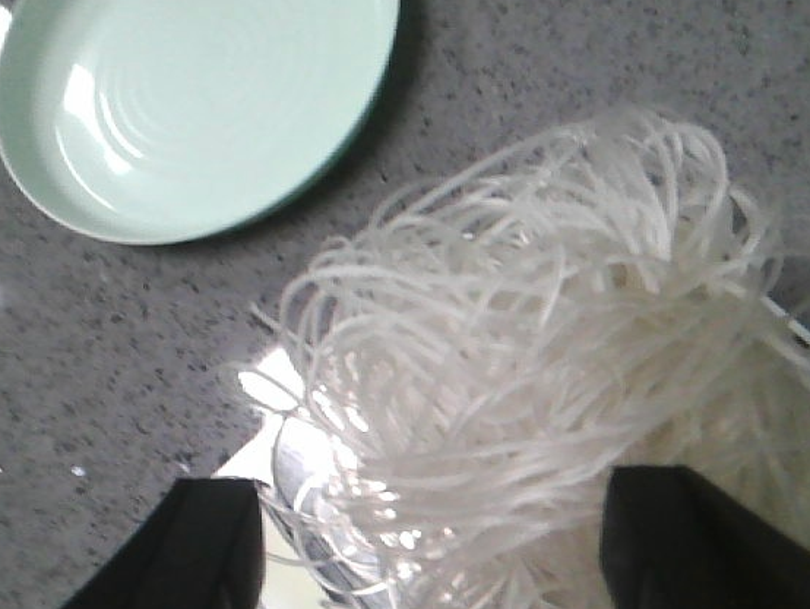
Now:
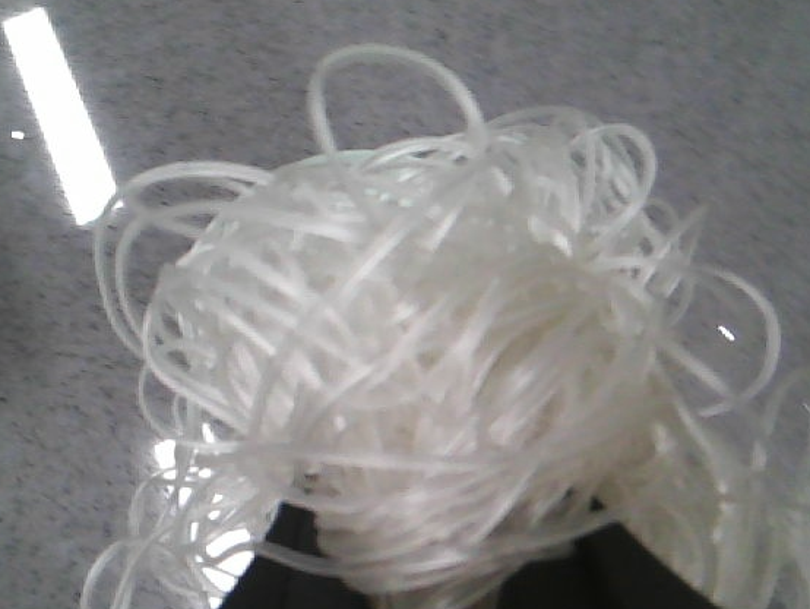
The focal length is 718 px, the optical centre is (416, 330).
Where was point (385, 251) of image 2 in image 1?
moved
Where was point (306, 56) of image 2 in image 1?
out of view
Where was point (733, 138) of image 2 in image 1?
out of view
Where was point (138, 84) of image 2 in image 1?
out of view
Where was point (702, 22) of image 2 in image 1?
out of view
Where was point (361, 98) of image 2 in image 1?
out of view
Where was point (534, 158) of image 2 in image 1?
moved
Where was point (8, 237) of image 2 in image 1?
out of view
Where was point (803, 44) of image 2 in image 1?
out of view
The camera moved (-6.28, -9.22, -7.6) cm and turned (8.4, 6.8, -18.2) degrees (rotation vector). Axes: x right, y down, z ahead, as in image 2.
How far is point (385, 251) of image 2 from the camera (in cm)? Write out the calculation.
Match in image 1: it moved, so can't triangulate
Depth by eye: about 10.1 cm
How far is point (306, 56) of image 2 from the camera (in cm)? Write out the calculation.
Match in image 1: out of view, so can't triangulate
Depth by eye: about 47.1 cm
